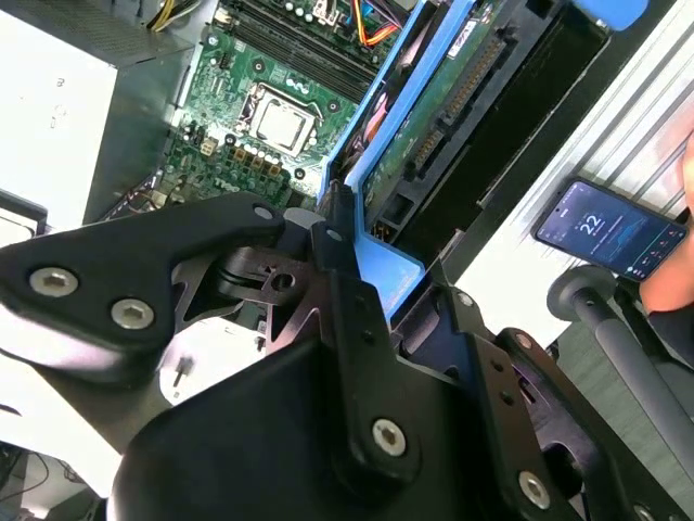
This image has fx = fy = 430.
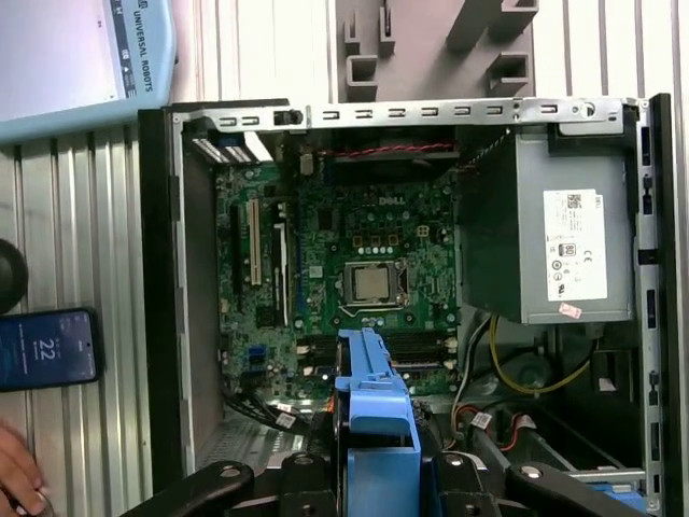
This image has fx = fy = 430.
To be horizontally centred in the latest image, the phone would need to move right.
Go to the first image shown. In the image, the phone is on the right.
